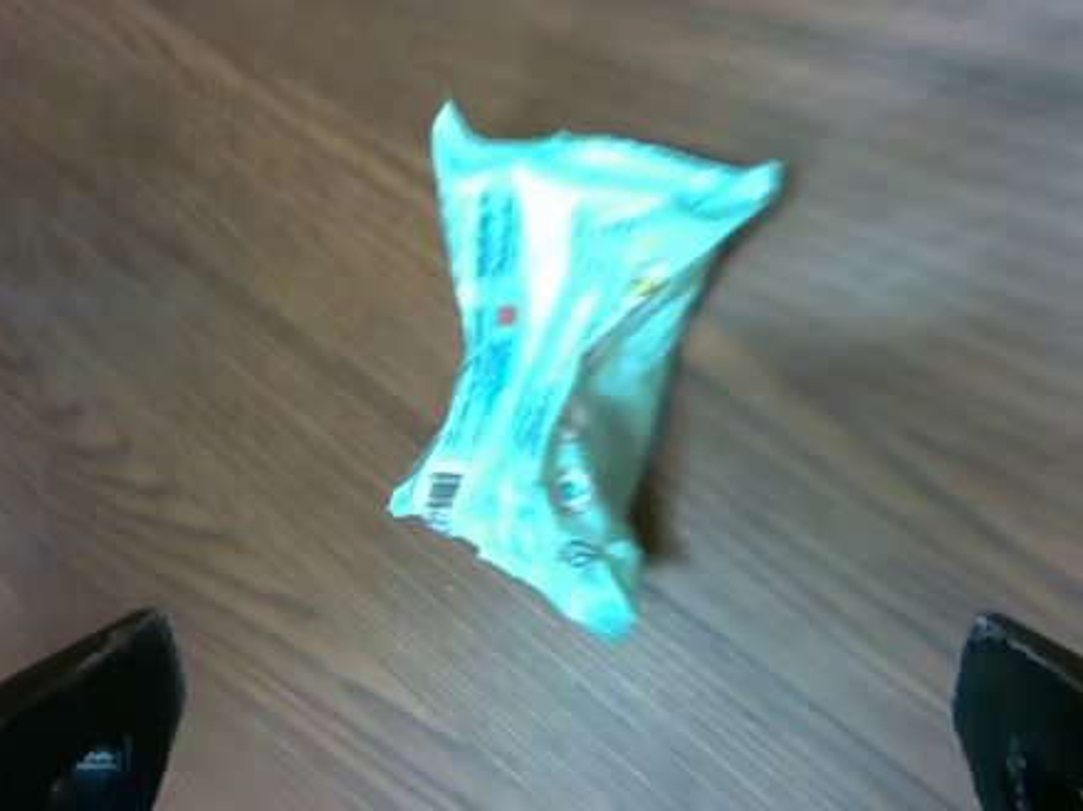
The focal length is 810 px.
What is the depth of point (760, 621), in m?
0.21
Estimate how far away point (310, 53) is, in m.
0.25
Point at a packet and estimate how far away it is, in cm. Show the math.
Pixel: (589, 221)
Opposite edges: (528, 582), (609, 139)
Size in pixels = √((609 - 528)² + (582 - 139)²) = 450 px
Real size ≈ 11.4 cm
Distance = focal length × real size / size in pixels = 810 × 11.4 / 450 = 20.5 cm
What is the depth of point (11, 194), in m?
0.34
